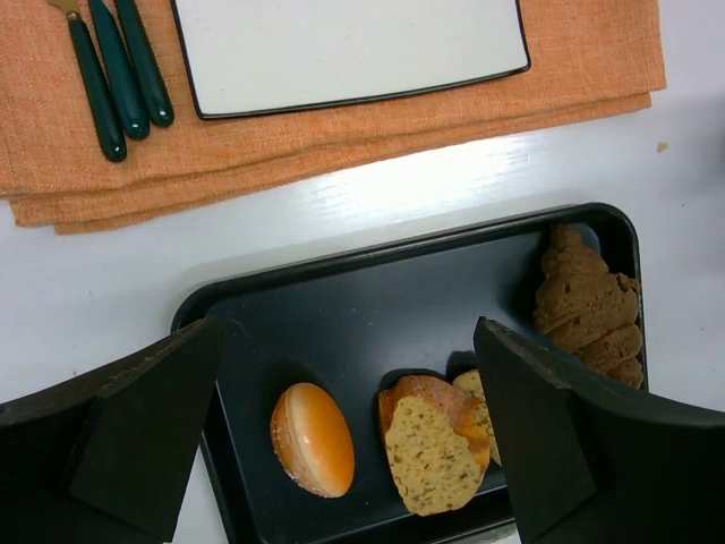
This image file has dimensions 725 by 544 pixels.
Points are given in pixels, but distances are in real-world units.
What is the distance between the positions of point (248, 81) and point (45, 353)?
22.5 centimetres

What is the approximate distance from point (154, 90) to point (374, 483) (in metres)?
0.320

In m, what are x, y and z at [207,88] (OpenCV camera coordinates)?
(-0.094, -0.109, 0.261)

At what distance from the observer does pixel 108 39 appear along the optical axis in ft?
0.845

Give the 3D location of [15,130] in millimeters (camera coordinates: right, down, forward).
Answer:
(-198, -80, 247)

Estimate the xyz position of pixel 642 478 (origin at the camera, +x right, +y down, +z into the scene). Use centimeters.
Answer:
(3.8, 2.8, 6.0)

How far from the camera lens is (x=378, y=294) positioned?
1.075 ft

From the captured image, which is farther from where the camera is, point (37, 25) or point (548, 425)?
point (37, 25)

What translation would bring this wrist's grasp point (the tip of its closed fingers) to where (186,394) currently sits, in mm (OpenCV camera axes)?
(-43, 15, -28)

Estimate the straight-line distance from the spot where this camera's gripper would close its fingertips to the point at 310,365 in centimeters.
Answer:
18.8

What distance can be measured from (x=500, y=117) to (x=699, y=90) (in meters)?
0.178

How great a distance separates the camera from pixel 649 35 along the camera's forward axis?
1.005 feet

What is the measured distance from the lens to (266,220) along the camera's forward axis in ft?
1.004

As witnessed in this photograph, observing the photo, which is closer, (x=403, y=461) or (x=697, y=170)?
(x=403, y=461)

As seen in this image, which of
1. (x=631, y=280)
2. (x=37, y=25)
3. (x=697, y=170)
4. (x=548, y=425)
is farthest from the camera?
(x=697, y=170)

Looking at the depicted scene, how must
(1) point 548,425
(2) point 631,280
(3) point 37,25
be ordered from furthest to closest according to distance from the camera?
(2) point 631,280, (3) point 37,25, (1) point 548,425

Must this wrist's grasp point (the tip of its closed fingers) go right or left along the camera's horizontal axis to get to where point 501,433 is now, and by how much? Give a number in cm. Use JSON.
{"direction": "right", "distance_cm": 4.4}

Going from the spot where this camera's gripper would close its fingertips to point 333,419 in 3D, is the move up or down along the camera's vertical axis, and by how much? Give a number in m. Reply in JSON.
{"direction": "down", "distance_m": 0.082}

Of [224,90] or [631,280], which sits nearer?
[224,90]

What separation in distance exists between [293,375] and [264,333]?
39mm

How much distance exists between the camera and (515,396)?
4.32 inches

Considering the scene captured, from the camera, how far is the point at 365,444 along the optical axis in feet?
1.131

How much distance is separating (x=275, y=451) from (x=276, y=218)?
0.161 m

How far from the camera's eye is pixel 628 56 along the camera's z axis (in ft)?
1.018

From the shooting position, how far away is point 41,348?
11.58 inches

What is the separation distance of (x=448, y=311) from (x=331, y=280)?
0.303ft

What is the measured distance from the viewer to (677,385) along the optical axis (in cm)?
38.7
